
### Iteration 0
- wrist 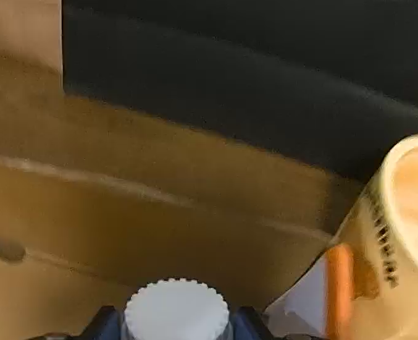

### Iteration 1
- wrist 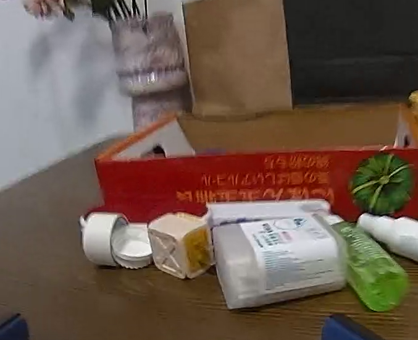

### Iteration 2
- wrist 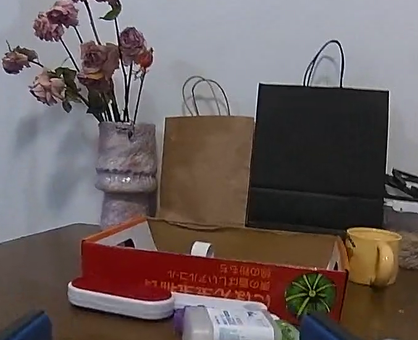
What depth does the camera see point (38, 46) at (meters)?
1.142 m
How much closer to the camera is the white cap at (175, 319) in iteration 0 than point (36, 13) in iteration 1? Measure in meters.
0.629 m
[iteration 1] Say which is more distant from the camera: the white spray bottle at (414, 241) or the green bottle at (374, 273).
the white spray bottle
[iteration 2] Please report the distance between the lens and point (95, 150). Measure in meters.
1.104 m
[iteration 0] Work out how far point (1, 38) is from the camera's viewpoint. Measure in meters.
0.312 m
